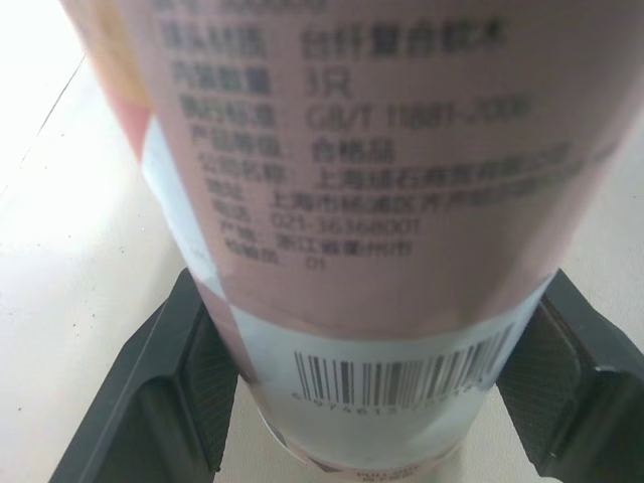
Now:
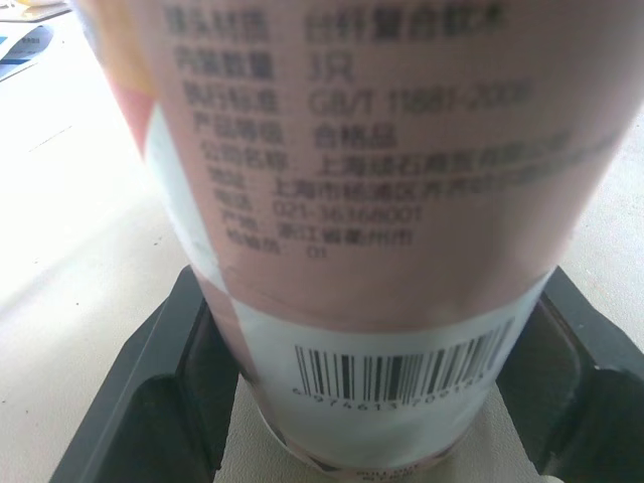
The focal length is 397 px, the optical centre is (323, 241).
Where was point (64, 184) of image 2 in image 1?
[101, 150]
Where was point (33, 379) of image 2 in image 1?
hidden
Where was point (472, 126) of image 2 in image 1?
moved
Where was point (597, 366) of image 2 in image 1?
on the gripper
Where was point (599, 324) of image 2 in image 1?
on the gripper
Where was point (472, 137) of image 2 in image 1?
moved
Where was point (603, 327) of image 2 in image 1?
on the gripper
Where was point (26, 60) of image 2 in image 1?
out of view
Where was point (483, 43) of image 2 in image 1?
moved
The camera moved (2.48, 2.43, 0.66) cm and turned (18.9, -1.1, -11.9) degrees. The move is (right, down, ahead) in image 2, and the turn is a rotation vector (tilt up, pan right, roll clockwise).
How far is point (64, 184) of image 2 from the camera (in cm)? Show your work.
In image 1: (101, 150)
Lens distortion: small
Without the rotation = (101, 150) rotated by (-18.9, 1.1, 11.9) degrees = (128, 241)
Shift in x = 128 - 64 = 64 px
Pixels from centre = 128 - 323 = -195 px
Depth = (focal length * move right - pixels from centre * move ahead) / shift = (397 * 2.48 - (-195) * 0.66) / 64 = (984.56 - (-128.7)) / 64 = 1113.26 / 64 = 17.4 cm
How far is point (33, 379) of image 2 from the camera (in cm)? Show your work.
In image 1: hidden, so can't triangulate
Depth ≈ 9.6 cm
